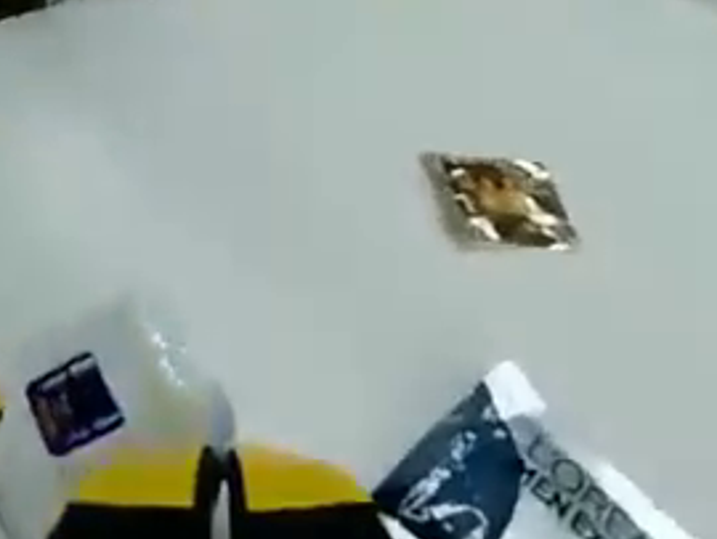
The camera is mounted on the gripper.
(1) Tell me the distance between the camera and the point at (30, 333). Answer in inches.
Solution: 6.2
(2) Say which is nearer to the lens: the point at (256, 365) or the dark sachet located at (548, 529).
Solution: dark sachet located at (548, 529)
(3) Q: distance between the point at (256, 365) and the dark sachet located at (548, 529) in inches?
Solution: 4.0
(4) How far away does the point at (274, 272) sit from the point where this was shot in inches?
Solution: 7.7
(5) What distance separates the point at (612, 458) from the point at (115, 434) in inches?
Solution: 5.9
